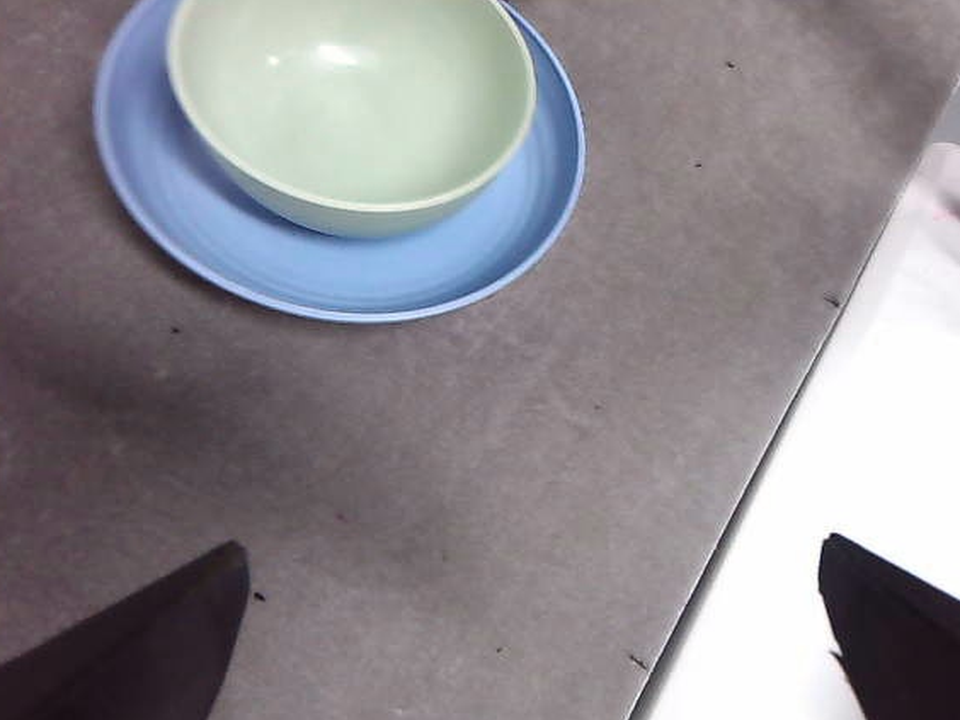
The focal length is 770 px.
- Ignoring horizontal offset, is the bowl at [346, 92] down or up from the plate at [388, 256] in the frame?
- Up
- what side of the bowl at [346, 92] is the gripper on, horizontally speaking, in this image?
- Right
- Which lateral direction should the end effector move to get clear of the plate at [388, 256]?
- Right
